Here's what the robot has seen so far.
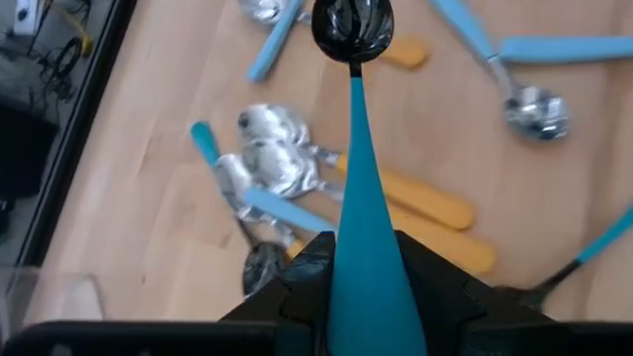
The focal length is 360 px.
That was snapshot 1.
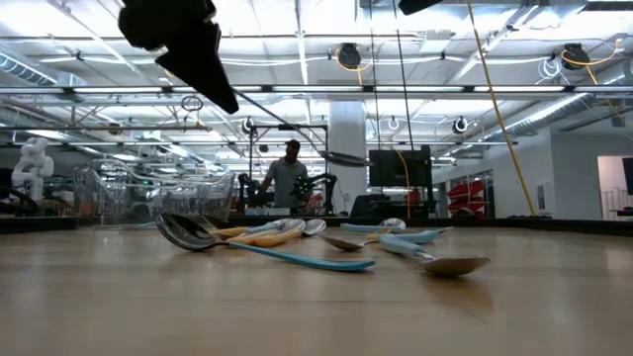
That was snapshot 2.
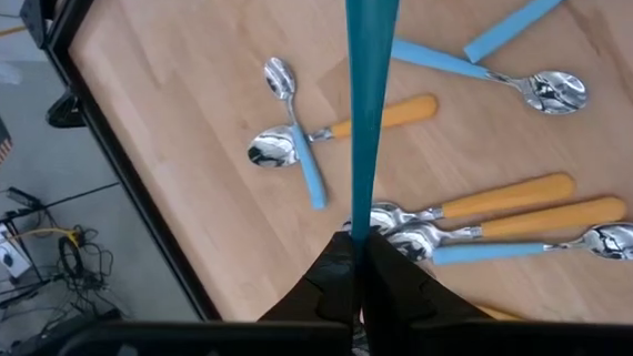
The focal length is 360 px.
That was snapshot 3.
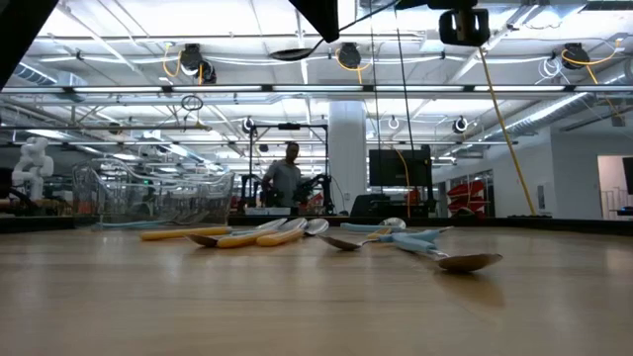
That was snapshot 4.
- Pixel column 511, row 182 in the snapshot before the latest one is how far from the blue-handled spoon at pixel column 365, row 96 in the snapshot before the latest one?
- 246 mm
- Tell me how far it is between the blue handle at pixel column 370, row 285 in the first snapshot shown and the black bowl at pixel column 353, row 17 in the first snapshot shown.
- 86 mm
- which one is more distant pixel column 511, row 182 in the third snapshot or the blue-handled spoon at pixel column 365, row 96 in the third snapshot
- Pixel column 511, row 182 in the third snapshot
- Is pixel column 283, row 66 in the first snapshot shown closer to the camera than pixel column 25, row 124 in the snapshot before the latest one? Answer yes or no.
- Yes
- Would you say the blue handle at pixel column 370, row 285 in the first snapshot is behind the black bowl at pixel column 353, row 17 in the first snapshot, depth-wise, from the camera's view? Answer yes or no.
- No
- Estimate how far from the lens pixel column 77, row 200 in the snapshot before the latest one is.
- 2221 mm
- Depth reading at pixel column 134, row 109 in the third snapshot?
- 482 mm
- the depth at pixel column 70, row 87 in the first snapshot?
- 2173 mm
